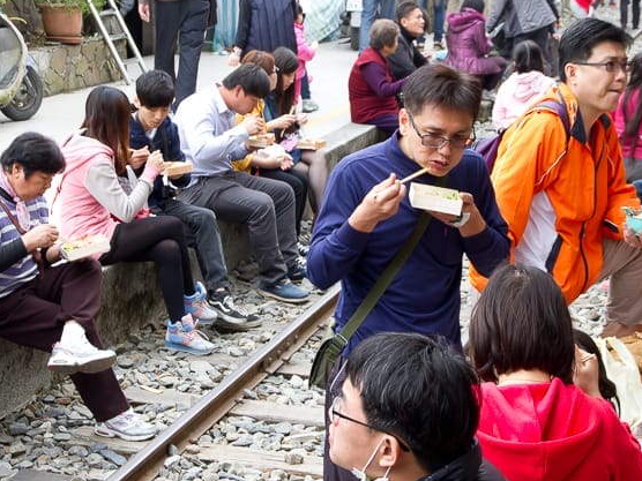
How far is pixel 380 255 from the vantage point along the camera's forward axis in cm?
394

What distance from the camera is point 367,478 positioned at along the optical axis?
2633mm

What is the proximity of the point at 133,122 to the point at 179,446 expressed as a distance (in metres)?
2.15

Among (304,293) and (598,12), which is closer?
(304,293)

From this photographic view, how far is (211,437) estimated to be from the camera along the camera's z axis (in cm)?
598

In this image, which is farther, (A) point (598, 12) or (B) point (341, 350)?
(A) point (598, 12)

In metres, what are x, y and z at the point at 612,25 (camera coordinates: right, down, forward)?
(1.15, -0.84, 4.66)

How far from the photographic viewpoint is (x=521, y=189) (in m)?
4.65

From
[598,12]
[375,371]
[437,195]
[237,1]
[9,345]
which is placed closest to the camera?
[375,371]

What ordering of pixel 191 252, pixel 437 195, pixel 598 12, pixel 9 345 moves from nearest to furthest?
pixel 437 195, pixel 9 345, pixel 191 252, pixel 598 12

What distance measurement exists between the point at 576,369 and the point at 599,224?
165 cm

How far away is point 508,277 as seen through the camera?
3.36 metres

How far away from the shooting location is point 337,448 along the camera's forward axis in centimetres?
266

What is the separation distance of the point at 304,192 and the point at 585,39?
456 cm

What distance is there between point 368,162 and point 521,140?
3.32ft

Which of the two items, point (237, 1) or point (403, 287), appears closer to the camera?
point (403, 287)

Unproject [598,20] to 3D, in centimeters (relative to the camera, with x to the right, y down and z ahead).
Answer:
(113, -90, 482)

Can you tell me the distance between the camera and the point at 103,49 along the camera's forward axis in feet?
43.0

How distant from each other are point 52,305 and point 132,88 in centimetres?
699

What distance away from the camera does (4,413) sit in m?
6.00

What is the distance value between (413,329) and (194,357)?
3.28 m

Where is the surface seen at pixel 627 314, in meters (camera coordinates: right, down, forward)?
(1.48, 0.36, 5.78)

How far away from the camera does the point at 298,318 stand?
743 centimetres
